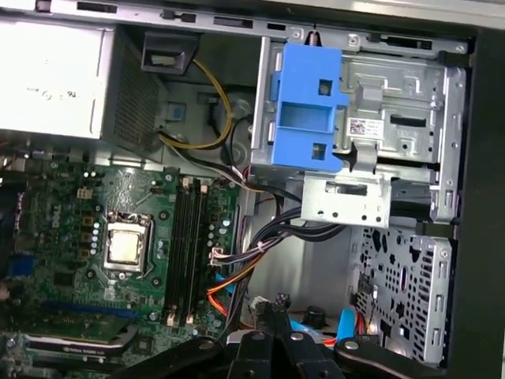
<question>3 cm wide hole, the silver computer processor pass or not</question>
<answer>No</answer>
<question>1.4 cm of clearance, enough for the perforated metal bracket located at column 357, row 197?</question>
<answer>No</answer>
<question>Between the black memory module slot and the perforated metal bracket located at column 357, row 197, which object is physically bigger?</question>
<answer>The black memory module slot</answer>
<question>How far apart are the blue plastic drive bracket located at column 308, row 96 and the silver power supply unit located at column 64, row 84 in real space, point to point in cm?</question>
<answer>~16.9 cm</answer>
